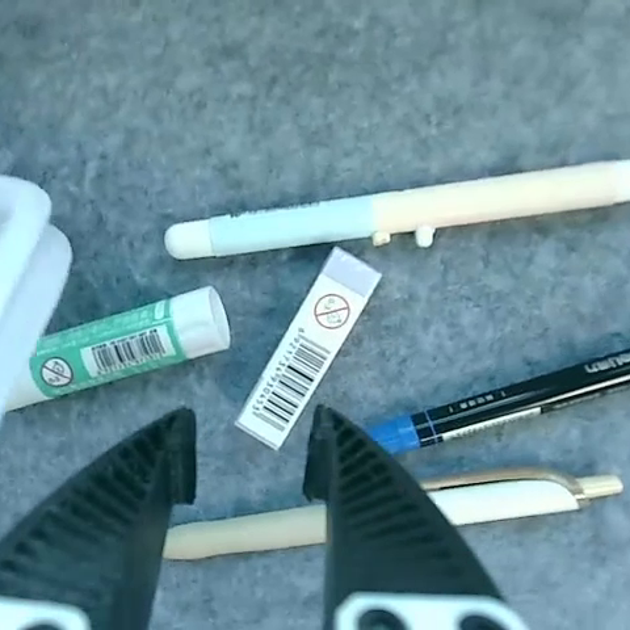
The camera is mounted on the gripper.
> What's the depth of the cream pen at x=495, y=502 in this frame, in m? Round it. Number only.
0.17
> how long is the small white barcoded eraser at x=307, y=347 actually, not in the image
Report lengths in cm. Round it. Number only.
6
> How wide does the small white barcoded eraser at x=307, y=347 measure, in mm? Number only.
16
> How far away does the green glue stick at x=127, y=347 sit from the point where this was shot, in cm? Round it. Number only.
18
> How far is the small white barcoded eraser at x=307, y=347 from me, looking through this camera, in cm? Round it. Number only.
17
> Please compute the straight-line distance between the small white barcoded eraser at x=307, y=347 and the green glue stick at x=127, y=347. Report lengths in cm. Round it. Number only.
5
